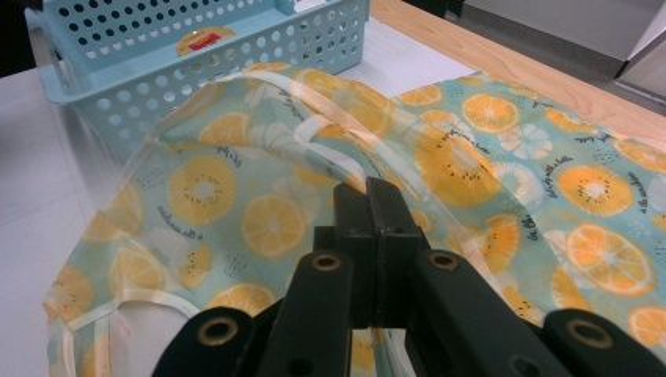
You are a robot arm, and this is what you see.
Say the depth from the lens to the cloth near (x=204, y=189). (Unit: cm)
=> 20.3 cm
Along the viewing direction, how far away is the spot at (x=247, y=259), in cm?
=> 22.6 cm
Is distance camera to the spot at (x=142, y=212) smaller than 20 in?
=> yes
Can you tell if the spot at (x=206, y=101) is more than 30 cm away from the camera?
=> no
